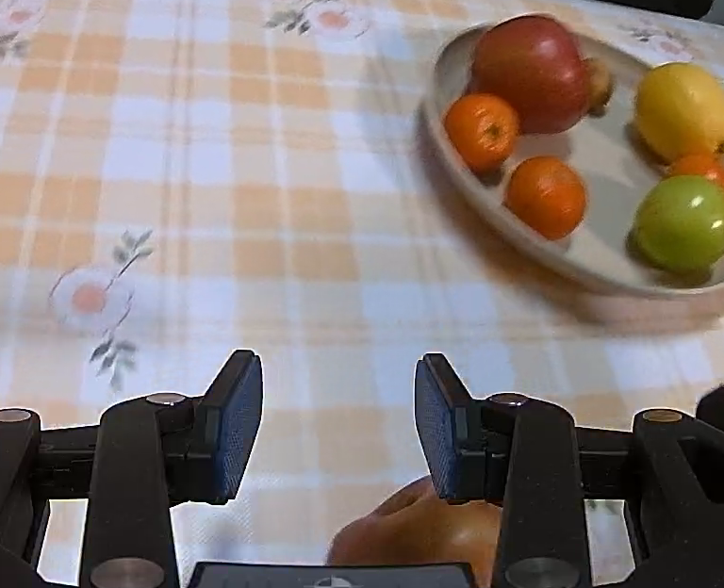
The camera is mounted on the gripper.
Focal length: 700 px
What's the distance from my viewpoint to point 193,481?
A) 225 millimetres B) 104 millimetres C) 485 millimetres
B
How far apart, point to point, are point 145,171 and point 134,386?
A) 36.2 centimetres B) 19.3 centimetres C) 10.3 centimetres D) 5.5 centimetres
C
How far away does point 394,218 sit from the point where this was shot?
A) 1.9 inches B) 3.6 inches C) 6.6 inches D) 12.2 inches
D
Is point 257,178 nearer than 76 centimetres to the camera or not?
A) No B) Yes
B
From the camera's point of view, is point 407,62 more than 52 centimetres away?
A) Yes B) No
B
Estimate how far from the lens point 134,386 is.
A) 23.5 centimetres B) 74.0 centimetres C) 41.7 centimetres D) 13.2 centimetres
A
